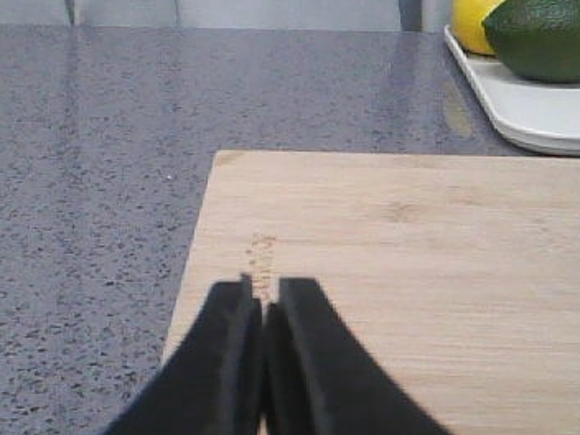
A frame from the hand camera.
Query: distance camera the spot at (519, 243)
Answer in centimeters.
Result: 30.8 cm.
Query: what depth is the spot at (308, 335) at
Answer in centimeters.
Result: 10.1 cm.
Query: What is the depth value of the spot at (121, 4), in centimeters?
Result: 66.0 cm.
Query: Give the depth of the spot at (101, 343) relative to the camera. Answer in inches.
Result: 10.6 in.
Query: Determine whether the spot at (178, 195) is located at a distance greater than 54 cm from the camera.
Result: No.
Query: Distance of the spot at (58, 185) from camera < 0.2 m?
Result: No.
